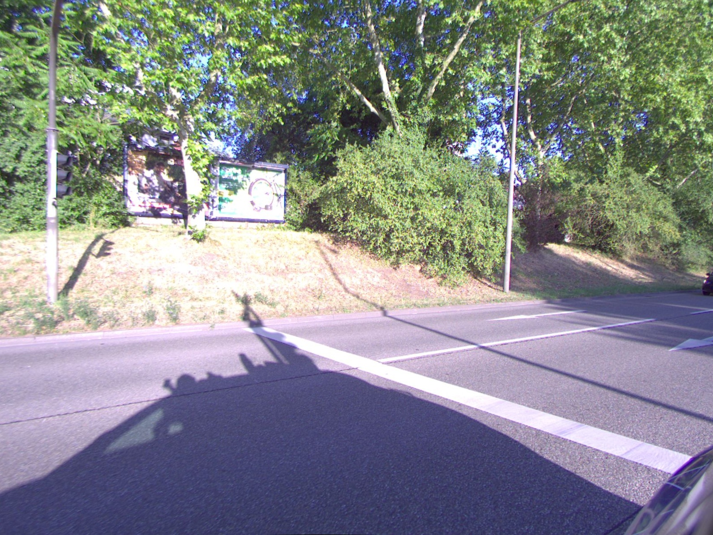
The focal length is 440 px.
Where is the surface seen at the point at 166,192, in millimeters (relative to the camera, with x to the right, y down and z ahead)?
(-8371, -3164, 18860)

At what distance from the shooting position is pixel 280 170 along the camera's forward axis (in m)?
22.3

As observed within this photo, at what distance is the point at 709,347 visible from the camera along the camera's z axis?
843cm

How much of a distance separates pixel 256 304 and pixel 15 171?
34.8ft

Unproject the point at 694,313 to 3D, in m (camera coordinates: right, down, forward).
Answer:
(9.88, 1.29, 13.79)

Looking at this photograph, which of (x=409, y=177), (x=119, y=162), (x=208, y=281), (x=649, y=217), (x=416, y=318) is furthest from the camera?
(x=649, y=217)

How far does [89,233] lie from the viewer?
13.4 metres

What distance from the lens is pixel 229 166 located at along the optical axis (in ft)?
67.5

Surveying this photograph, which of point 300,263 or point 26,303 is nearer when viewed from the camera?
point 26,303

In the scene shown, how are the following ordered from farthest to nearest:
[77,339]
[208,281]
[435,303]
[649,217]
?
[649,217]
[435,303]
[208,281]
[77,339]

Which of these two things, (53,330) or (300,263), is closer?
(53,330)

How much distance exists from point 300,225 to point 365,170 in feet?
23.6

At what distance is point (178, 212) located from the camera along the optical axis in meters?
19.2

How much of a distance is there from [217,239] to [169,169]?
21.7ft

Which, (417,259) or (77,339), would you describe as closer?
(77,339)

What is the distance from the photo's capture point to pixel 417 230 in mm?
16922

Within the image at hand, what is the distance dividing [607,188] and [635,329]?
74.7 feet

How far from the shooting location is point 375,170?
55.5 ft

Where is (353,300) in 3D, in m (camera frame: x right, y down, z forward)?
(-0.11, 0.89, 12.27)

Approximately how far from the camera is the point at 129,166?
1791cm

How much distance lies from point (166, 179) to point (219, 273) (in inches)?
339

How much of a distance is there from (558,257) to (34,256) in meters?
25.2

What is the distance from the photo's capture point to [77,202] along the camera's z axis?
15.6 metres
